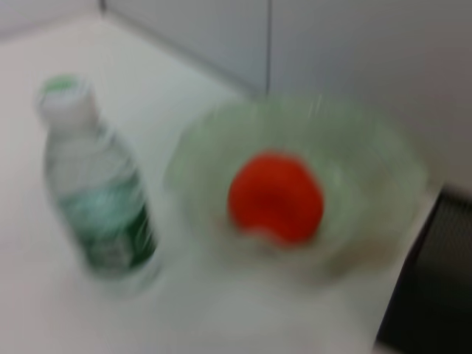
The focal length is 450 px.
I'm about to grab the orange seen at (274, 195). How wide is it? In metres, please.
0.079 metres

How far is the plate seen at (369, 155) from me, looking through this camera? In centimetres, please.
42.1 centimetres

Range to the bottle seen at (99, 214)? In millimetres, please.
287 millimetres

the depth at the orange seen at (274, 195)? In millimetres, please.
351 millimetres

